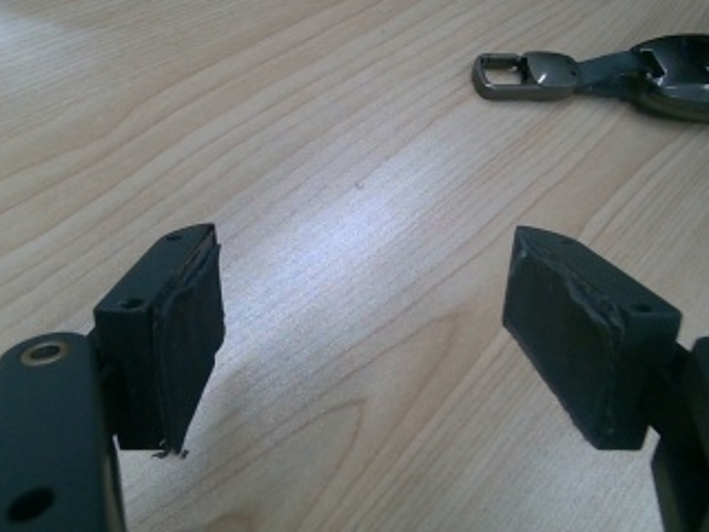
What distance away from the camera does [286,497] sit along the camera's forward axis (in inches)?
4.57

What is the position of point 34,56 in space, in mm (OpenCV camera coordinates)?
(-116, -76, 169)

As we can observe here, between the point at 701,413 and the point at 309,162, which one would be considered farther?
the point at 309,162

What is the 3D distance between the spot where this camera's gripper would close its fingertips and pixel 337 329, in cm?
3.9

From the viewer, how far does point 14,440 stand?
54 millimetres

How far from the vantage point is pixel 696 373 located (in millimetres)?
67

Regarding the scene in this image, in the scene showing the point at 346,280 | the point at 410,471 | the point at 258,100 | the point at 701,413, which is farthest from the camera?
the point at 258,100

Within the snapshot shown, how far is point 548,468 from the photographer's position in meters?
0.130

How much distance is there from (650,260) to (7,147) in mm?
218

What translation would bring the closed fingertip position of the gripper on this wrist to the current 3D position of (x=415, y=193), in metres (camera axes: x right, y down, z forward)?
(0.021, -0.020, 0.059)

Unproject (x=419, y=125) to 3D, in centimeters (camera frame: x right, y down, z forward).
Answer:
(2.4, -5.3, 18.2)

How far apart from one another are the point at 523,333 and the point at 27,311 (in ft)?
0.415

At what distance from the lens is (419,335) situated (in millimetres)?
142

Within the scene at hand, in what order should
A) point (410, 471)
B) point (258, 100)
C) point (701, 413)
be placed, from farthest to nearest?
point (258, 100)
point (410, 471)
point (701, 413)

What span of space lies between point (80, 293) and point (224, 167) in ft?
0.195

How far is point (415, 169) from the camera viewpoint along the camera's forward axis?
172 mm

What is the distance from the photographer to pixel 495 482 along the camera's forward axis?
0.126 metres

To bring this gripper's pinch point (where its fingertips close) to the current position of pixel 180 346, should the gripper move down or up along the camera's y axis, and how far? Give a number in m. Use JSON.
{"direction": "down", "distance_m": 0.018}

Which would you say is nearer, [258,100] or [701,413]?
[701,413]

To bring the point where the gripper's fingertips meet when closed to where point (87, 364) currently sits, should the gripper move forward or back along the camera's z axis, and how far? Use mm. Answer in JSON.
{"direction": "back", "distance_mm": 41}

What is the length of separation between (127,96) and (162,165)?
0.034 meters

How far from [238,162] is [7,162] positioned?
0.236 ft

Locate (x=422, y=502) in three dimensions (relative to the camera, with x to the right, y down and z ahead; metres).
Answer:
(0.017, 0.059, 0.121)

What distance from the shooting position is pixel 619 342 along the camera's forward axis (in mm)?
73

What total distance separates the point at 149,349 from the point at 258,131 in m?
0.114

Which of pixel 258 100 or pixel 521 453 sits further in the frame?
pixel 258 100

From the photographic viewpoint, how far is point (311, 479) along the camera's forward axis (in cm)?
11.9
